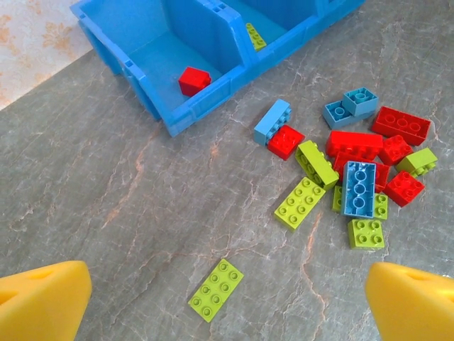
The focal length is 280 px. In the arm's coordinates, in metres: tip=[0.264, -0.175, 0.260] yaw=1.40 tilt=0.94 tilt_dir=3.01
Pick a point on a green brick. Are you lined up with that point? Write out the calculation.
Green brick: pixel (216, 288)
Where the gripper would land if it went straight down: (242, 305)
Offset right in the picture: about -0.029 m
Offset up in the picture: about 0.017 m
Picture right, in the arm's axes = (cos(yaw), sin(yaw)) = (cos(1.40), sin(1.40)) = (0.170, 0.985)
Picture up, in the arm's axes = (-sin(yaw), cos(yaw)) = (-0.985, 0.170)
Move = offset right * picture right + offset up * picture up = -0.029 * (0.170, 0.985) + 0.017 * (-0.985, 0.170) = (-0.022, -0.026) m
Target = tip + move = (0.264, -0.175) + (-0.022, -0.026) = (0.242, -0.201) m
Length of the move = sqrt((-0.022)^2 + (-0.026)^2) = 0.034 m
Lined up (within 0.02 m)? 0.034 >= 0.02, so no
